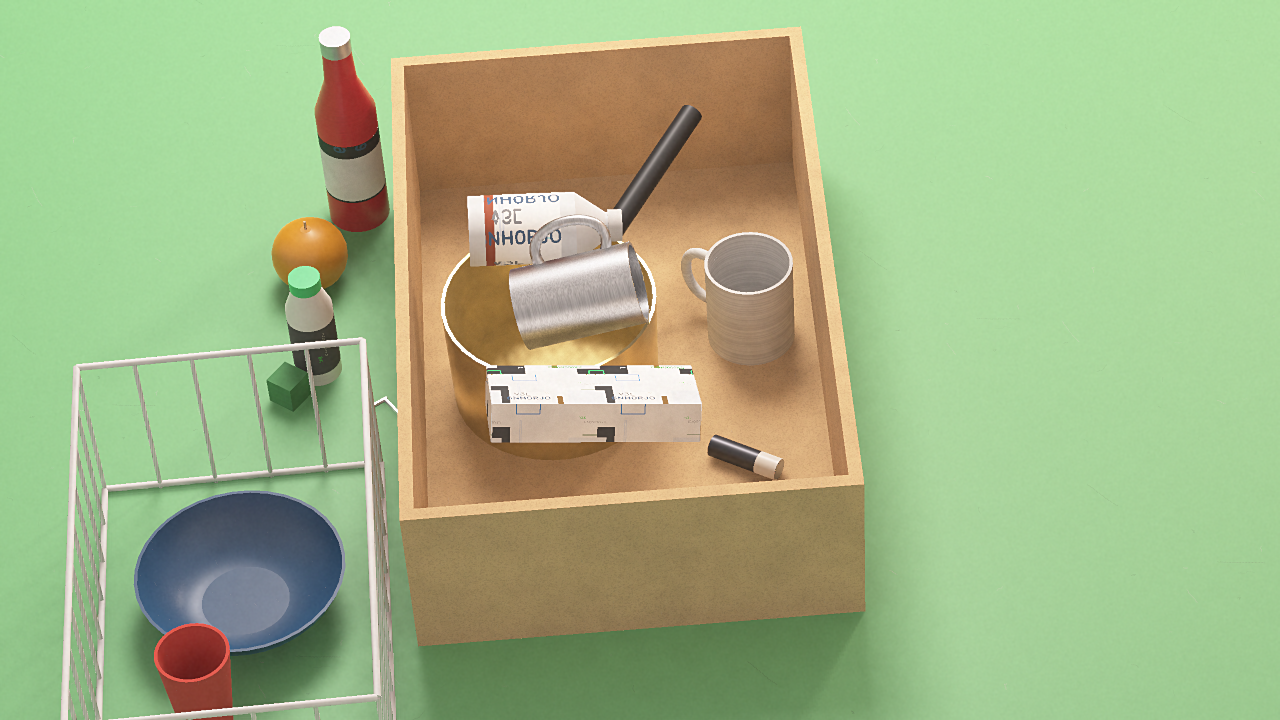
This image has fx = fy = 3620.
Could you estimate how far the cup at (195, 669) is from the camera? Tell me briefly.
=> It's 3.16 m away.
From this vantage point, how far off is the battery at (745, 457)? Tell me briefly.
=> The camera is 3.34 m from the battery at (745, 457).
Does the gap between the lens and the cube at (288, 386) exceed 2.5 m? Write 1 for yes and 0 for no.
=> 1
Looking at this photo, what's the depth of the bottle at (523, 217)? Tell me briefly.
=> It's about 3.35 m away.
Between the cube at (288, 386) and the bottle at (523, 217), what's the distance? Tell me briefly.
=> About 0.28 m, straight-line.
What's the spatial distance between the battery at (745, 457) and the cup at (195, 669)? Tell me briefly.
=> I'd say 0.55 m.
